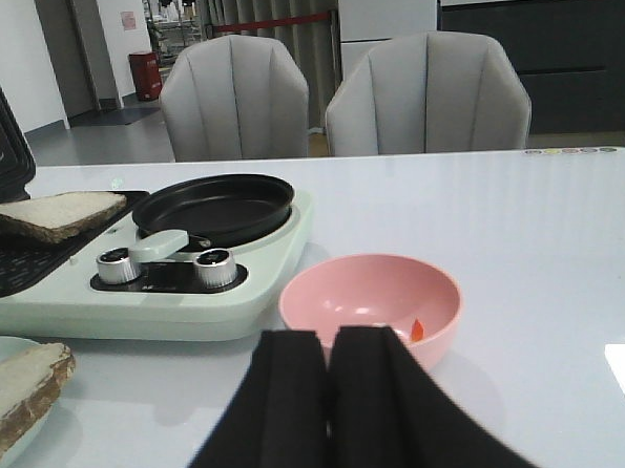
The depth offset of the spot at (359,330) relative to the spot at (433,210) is -55.0 cm.
